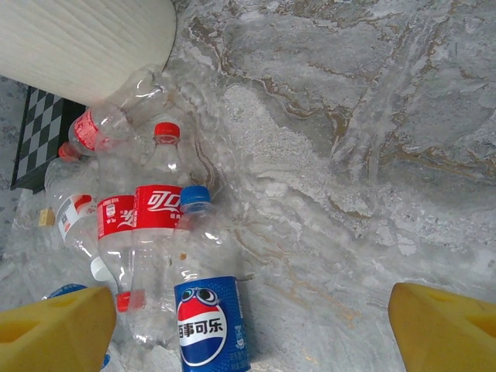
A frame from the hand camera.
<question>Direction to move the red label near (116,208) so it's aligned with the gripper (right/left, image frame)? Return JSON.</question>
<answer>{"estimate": "right"}</answer>
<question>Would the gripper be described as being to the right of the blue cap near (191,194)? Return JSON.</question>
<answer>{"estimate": true}</answer>
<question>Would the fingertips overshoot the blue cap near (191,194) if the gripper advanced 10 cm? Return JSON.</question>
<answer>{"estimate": false}</answer>
